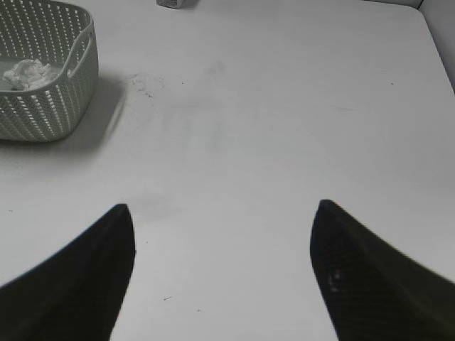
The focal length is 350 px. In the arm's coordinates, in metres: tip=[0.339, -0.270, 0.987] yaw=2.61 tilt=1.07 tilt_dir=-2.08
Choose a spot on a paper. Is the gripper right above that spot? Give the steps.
Paper: pixel (25, 73)
Spot straight below the gripper: (233, 340)
Offset right in the picture ≈ -0.236 m
Offset up in the picture ≈ 0.281 m
Picture right, in the arm's axes = (cos(yaw), sin(yaw)) = (cos(2.61), sin(2.61)) = (-0.862, 0.507)
Picture up, in the arm's axes = (-sin(yaw), cos(yaw)) = (-0.507, -0.862)
Move = offset right · picture right + offset up · picture up = -0.236 · (-0.862, 0.507) + 0.281 · (-0.507, -0.862) = (0.061, -0.362) m
Goal = tip + move = (0.339, -0.270) + (0.061, -0.362) = (0.400, -0.632) m
Distance to move = √(0.061² + (-0.362)²) = 0.367 m
Lined up (within 0.02 m)? 0.367 ≥ 0.02, so no
